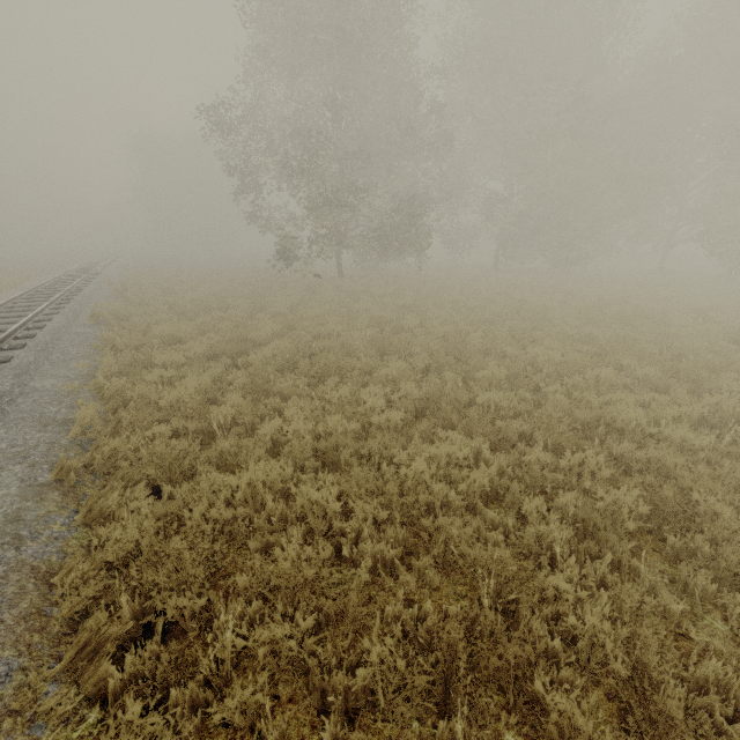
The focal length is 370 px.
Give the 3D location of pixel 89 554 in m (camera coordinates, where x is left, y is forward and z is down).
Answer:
(2.94, 3.88, 1.93)

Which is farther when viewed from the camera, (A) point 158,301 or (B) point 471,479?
(A) point 158,301

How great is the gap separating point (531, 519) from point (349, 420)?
10.1ft

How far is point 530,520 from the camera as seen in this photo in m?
4.09

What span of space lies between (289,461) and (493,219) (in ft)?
82.5

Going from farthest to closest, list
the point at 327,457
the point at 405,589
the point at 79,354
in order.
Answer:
the point at 79,354 → the point at 327,457 → the point at 405,589

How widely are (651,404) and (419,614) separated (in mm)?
6233

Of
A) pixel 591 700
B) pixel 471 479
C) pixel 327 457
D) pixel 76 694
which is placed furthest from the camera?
pixel 327 457

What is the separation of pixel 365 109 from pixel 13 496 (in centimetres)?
2439

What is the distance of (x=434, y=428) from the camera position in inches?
257

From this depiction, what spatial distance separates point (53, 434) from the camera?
5574 millimetres

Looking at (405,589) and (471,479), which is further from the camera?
(471,479)

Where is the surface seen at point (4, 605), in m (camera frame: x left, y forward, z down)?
(3.03, 3.06, 1.95)

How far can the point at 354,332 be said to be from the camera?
464 inches

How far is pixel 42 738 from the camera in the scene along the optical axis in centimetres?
242

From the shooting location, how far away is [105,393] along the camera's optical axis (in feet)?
23.9

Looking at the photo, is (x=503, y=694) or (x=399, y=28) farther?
(x=399, y=28)

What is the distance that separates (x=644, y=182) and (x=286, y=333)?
2429 centimetres

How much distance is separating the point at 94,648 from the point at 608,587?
4.53m

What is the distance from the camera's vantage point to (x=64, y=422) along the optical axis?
595 centimetres

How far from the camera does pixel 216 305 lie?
625 inches

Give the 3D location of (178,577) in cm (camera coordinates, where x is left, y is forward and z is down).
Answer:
(178, 345, 193)
